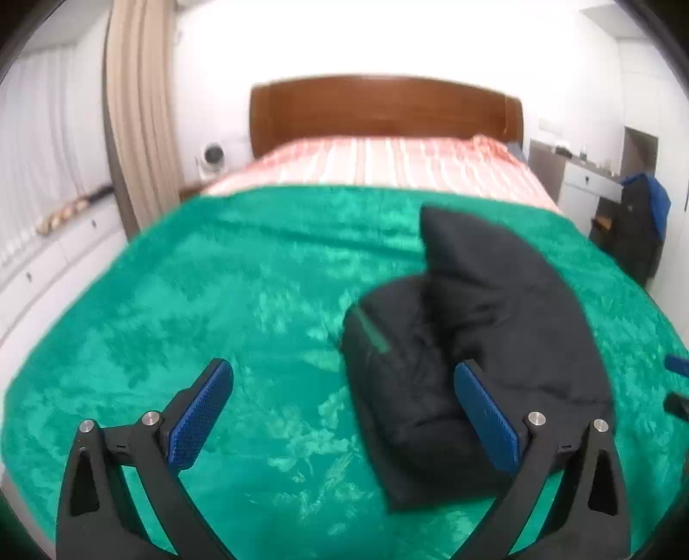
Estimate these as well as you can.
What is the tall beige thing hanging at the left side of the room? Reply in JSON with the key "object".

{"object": "curtain"}

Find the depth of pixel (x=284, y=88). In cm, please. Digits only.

132.8

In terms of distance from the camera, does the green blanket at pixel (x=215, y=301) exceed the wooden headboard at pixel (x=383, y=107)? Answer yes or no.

no

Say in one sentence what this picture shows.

A robotic gripper's view of a bed with a green cover and a crumpled piece of black fabric lying on it.

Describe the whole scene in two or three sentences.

A bed with a wooden headboard stands in a white-walled bedroom, with a green patterned cover over most of it and striped pink and white bedding near the head. A bundle of black fabric lies on the cover, and dark gripper fingers with blue pads reach in from the bottom of the view. There are curtains and white drawers on the left, and a white desk and a chair with clothing over it on the right.

